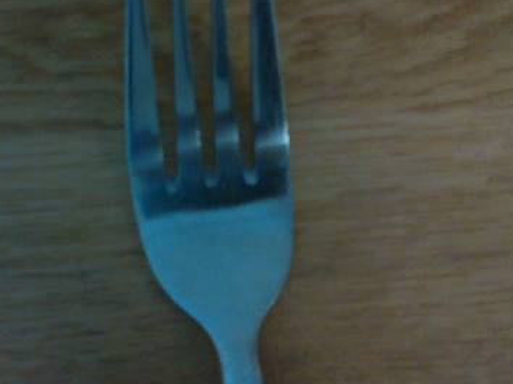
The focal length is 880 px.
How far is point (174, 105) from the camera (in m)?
0.150
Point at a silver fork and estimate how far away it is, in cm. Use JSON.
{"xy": [216, 228], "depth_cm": 14.5}
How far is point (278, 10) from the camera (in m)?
0.153
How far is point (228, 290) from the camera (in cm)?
14.3
